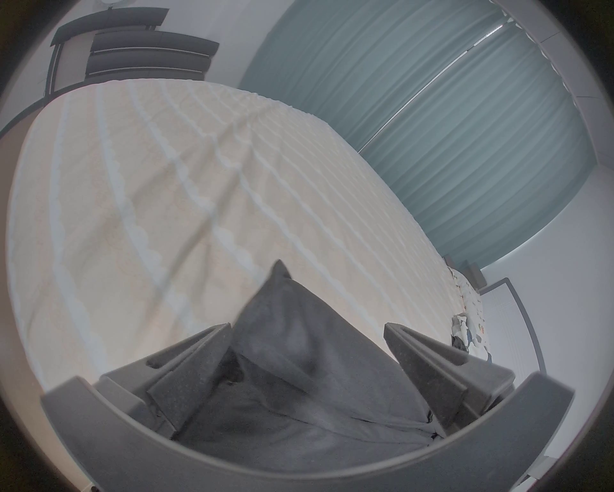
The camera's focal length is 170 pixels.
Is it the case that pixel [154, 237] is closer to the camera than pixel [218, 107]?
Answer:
yes
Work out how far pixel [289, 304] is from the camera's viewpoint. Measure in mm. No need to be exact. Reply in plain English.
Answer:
Pixel [289, 304] appears at a camera distance of 155 mm.
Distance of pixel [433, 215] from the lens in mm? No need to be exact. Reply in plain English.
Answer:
As far as I can tell, pixel [433, 215] is 1276 mm from the camera.
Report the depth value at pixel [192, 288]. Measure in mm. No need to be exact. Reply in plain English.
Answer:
As far as I can tell, pixel [192, 288] is 118 mm from the camera.
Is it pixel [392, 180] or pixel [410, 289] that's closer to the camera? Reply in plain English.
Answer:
Of pixel [410, 289] and pixel [392, 180], the one nearer the lens is pixel [410, 289].
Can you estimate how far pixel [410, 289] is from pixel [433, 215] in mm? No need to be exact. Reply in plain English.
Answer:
The straight-line distance between pixel [433, 215] and pixel [410, 289] is 1318 mm.
